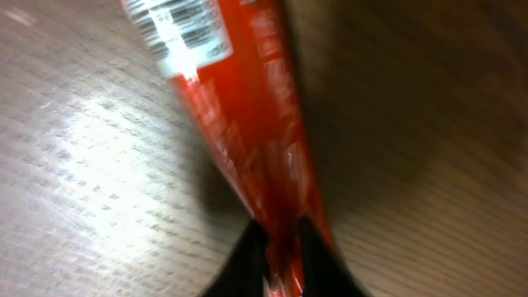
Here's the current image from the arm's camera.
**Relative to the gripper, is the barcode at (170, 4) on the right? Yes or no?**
no

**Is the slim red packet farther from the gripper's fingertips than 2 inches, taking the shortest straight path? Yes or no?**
yes

